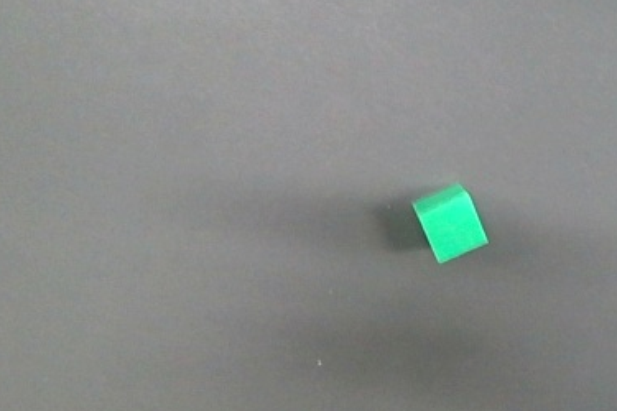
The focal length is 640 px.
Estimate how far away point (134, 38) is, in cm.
39.1
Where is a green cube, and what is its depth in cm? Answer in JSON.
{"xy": [446, 212], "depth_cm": 40.5}
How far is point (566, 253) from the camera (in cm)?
45.8
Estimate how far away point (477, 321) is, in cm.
46.7
